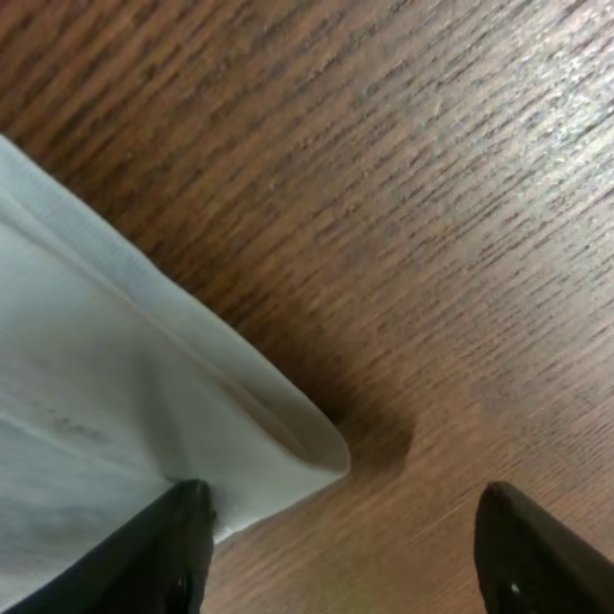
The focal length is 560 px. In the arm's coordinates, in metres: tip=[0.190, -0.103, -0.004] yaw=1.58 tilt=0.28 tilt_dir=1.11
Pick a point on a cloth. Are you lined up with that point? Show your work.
Cloth: at (295, 447)
Spot straight below the gripper: (331, 479)
Error right in the image ≈ -0.006 m
Error up in the image ≈ 0.009 m
Image right, in the arm's axes = (cos(yaw), sin(yaw)) = (cos(1.58), sin(1.58)) = (-0.009, 1.000)
Image up, in the arm's axes = (-sin(yaw), cos(yaw)) = (-1.000, -0.009)
Move = error right × image right + error up × image up = -0.006 × (-0.009, 1.000) + 0.009 × (-1.000, -0.009) = (-0.009, -0.006) m
New position = tip + move = (0.190, -0.103) + (-0.009, -0.006) = (0.181, -0.109) m
Distance to move = √((-0.009)² + (-0.006)²) = 0.011 m
Lined up (within 0.02 m)? 0.011 < 0.02, so yes
